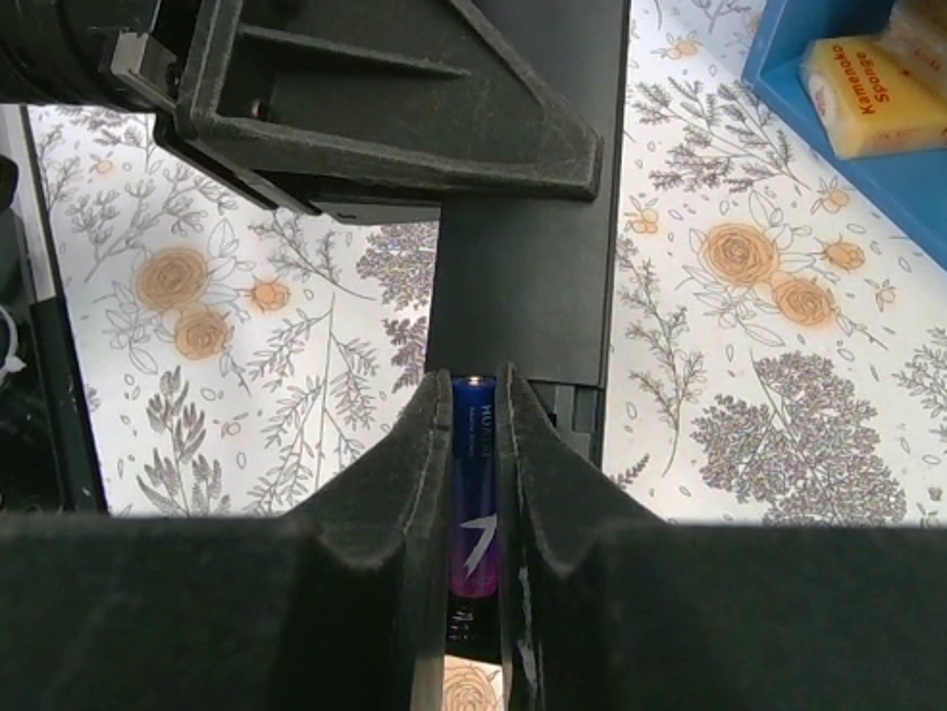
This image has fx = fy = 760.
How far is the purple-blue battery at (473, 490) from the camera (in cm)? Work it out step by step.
Physical size ~ 3.9 cm
Endpoints: (473, 378), (473, 598)
Apparent size = 598 - 378 = 220 px
Depth = focal length * physical size / apparent size = 760 * 3.9 / 220 = 13.5 cm
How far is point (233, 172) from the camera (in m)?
0.177
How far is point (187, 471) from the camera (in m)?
0.349
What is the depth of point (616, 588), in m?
0.042
